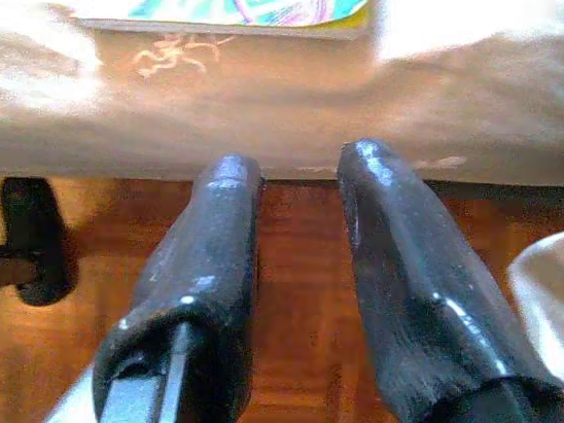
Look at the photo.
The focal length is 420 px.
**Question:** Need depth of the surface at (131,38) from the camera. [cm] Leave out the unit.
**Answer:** 22.3

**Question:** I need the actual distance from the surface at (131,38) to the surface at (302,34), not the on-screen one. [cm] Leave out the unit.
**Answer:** 9.3

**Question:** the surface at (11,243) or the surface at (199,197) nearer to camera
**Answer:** surface at (199,197)

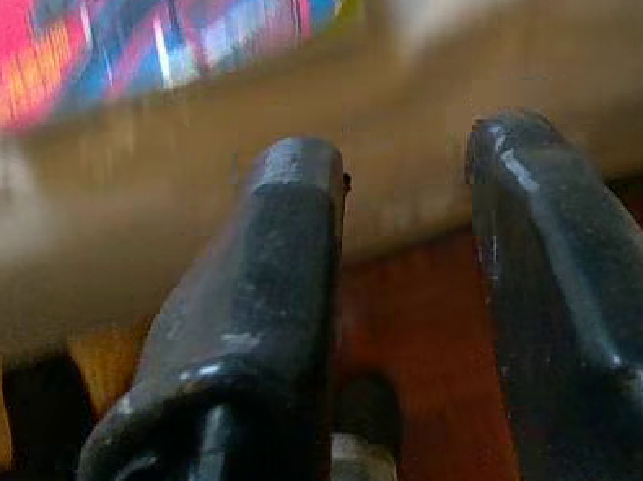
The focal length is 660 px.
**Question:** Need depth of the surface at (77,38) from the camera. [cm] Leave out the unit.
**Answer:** 23.7

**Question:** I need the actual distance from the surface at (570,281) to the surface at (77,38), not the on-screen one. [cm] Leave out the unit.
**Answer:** 22.1

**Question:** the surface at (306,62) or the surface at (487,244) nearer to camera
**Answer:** surface at (487,244)

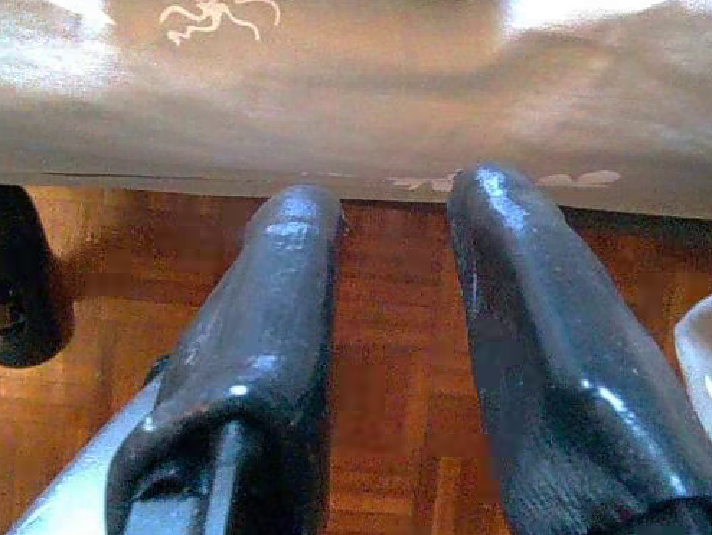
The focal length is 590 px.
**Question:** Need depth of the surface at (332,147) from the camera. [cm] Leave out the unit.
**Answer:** 26.7

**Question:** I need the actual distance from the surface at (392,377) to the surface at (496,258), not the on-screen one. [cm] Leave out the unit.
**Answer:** 63.6

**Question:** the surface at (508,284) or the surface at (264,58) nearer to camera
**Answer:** surface at (508,284)

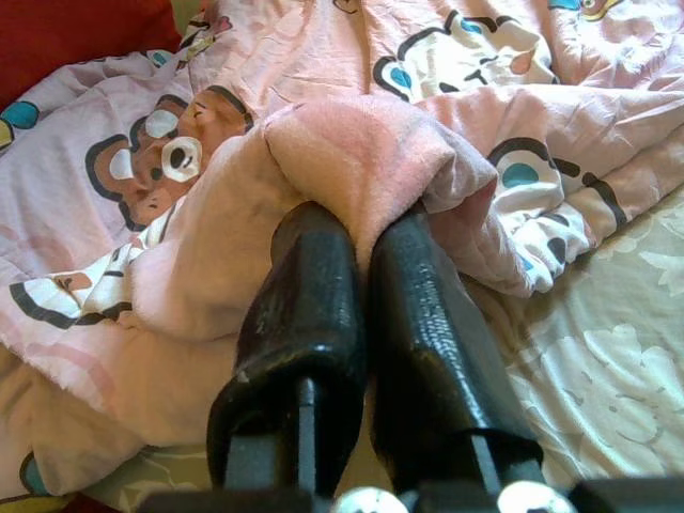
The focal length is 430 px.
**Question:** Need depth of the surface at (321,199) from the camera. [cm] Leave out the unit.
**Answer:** 8.0

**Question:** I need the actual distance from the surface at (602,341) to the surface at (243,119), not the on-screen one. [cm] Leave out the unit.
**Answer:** 38.9

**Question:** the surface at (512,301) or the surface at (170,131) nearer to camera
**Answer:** surface at (512,301)

